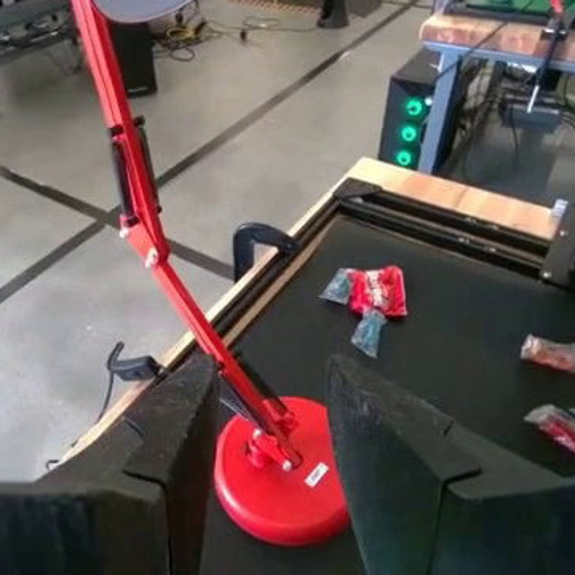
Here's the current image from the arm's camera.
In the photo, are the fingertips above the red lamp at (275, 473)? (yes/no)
Yes
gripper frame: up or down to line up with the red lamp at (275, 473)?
Down
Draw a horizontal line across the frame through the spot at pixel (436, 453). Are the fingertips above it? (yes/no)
Yes
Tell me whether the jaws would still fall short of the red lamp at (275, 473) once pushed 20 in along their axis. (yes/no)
No
